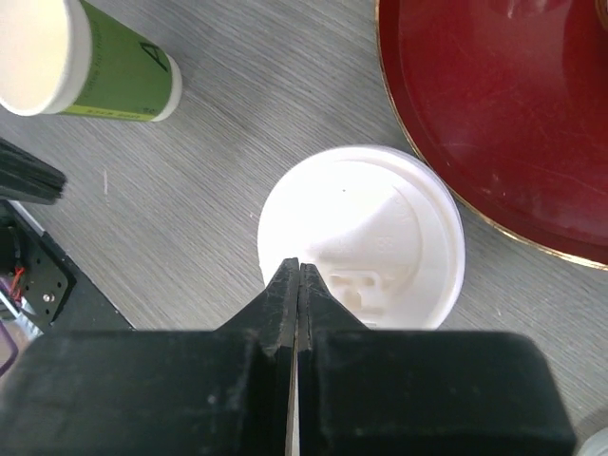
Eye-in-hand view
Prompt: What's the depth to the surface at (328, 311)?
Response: The estimated depth of the surface at (328, 311) from the camera is 9.3cm.

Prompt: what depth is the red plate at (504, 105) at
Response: From the look of it, the red plate at (504, 105) is 22.2cm from the camera.

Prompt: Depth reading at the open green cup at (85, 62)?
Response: From the lens, the open green cup at (85, 62) is about 22.6cm away.

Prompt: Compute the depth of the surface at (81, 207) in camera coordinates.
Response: The distance between the lens and the surface at (81, 207) is 38.4cm.

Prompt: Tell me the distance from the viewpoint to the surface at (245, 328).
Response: The surface at (245, 328) has a depth from the camera of 8.1cm.

